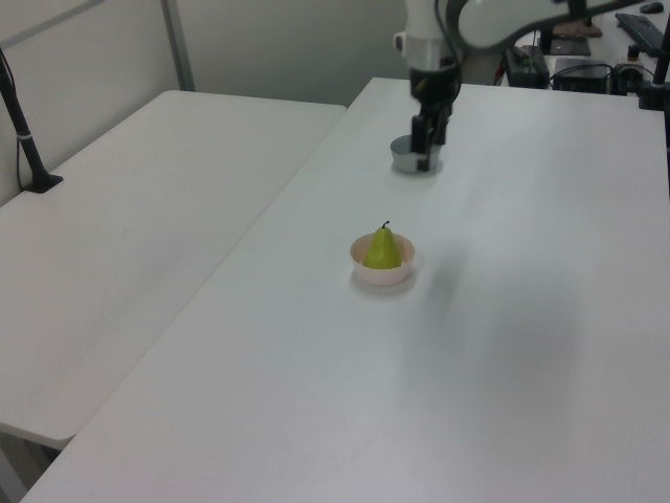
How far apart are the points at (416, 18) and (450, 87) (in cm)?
12.1
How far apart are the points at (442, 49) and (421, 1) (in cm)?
7.6
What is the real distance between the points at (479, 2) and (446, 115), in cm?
27.9
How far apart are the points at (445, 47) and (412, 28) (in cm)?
5.6
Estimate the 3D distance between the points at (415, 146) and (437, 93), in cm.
8.7
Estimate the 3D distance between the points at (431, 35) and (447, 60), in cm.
4.5
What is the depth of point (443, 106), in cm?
104.8
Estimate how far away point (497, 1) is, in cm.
80.2
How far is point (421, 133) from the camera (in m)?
1.004
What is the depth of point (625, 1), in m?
0.781
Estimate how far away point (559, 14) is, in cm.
80.0
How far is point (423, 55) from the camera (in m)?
0.957
